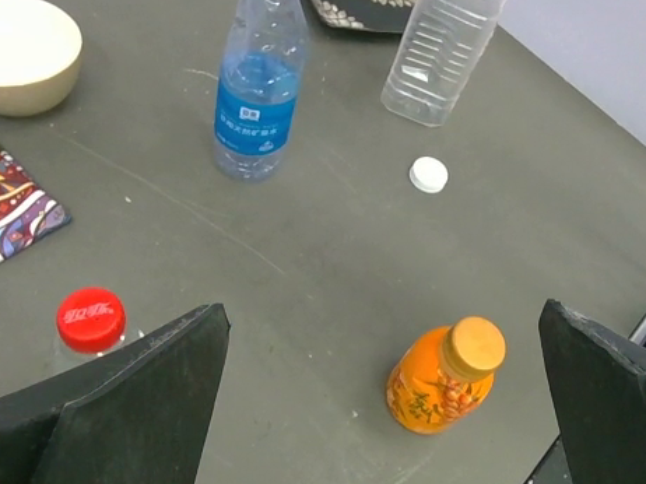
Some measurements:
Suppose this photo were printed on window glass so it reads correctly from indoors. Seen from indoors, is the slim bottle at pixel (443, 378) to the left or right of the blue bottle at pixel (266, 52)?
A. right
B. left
A
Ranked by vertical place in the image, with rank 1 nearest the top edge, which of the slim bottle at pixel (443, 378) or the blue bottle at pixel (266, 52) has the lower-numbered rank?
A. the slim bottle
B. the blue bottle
B
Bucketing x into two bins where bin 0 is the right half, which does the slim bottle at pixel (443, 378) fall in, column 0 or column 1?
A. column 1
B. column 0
B
